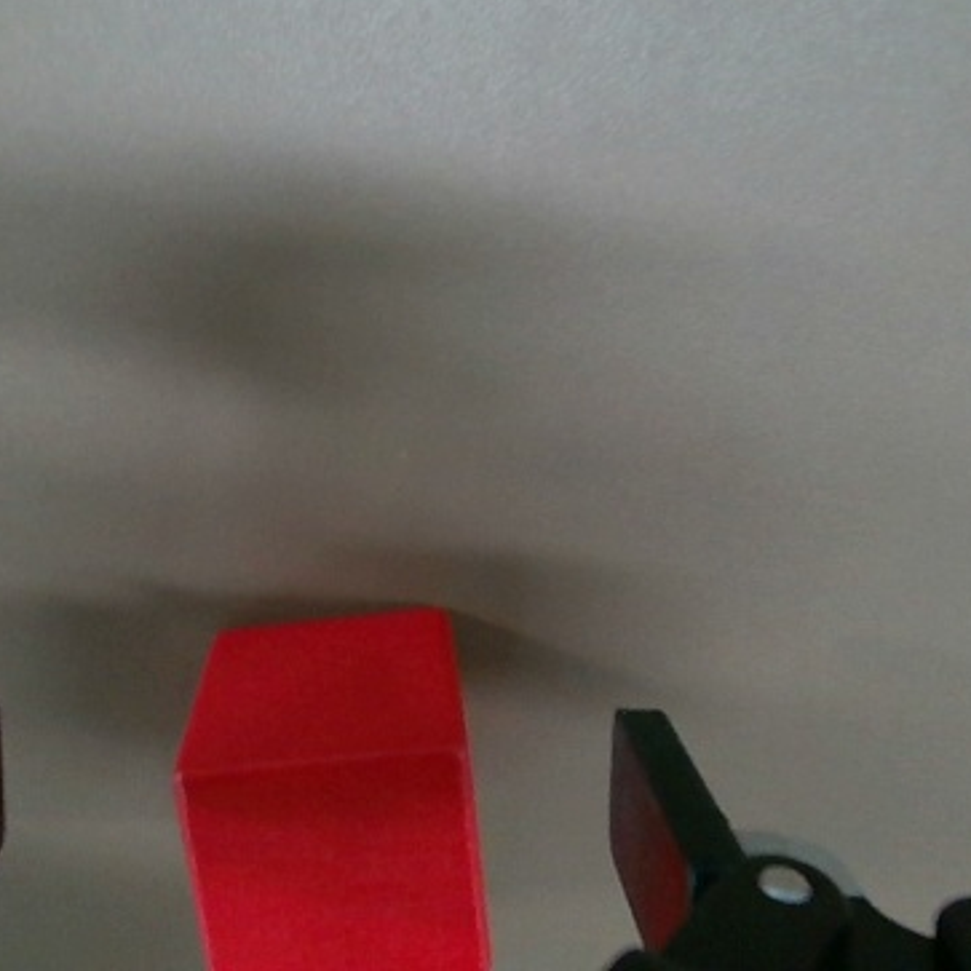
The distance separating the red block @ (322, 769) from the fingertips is 8 mm.
